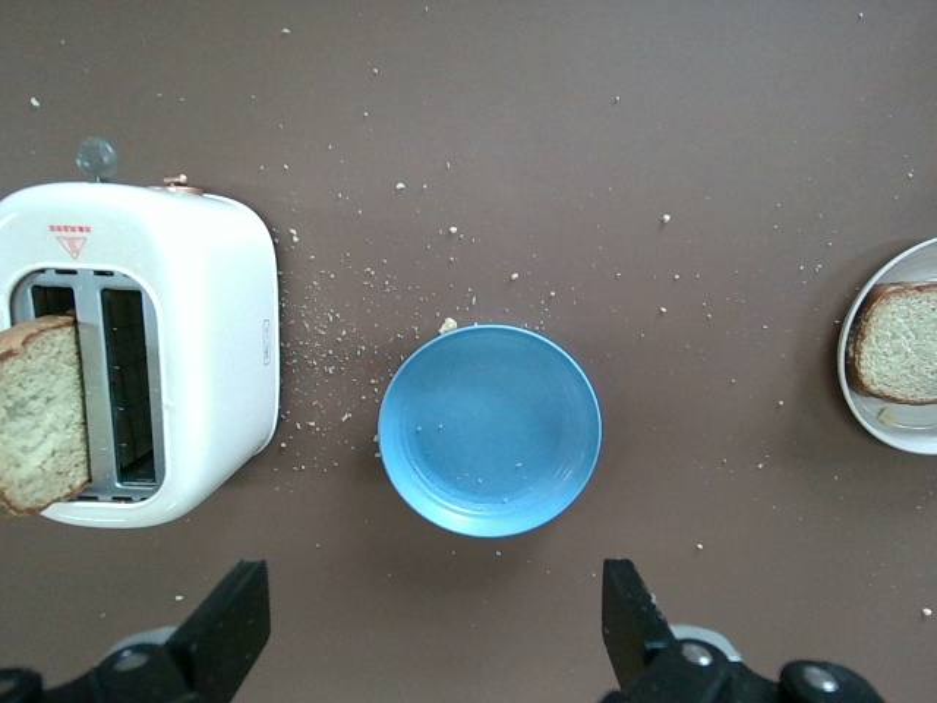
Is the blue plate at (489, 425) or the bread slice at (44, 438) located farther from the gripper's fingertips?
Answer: The blue plate.
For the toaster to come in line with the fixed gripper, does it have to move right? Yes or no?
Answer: Yes.
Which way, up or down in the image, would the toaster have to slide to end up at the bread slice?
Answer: Down.
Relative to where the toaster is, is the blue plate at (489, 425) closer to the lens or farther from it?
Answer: Farther.
